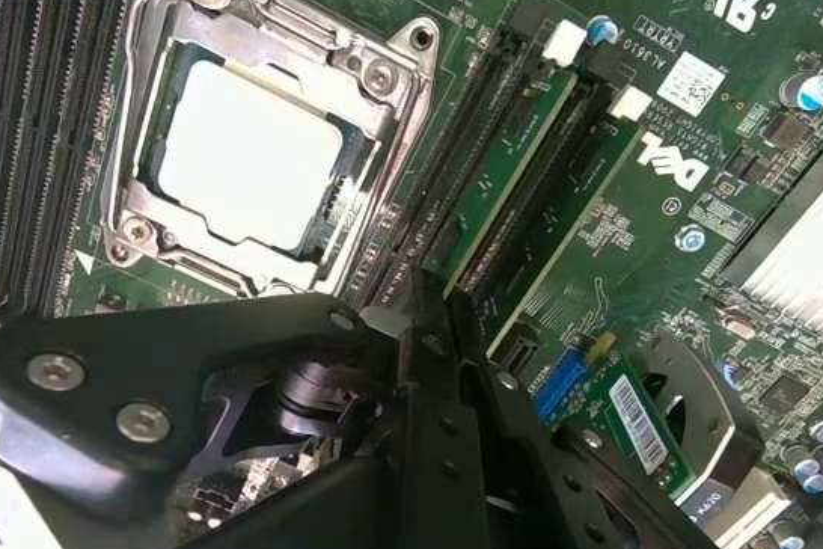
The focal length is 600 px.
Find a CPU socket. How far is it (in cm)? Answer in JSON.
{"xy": [250, 153], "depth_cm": 16.0}
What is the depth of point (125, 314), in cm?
8.9
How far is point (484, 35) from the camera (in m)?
0.149
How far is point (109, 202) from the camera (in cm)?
17.4
